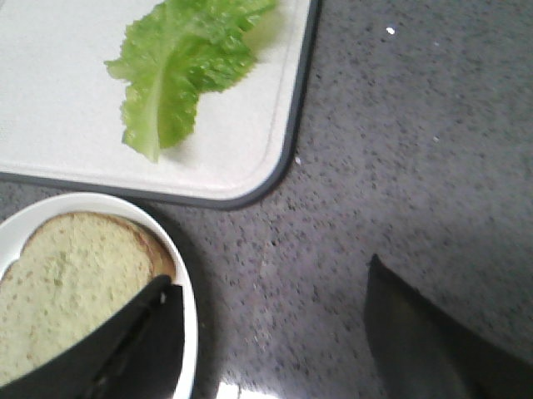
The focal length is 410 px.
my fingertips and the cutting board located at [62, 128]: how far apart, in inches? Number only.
10.5
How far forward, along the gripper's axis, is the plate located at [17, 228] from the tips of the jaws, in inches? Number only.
6.0
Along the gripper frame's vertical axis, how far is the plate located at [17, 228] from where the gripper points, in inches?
2.0 down
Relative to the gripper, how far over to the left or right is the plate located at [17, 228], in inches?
6.7 to the left
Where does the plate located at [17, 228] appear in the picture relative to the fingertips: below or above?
above
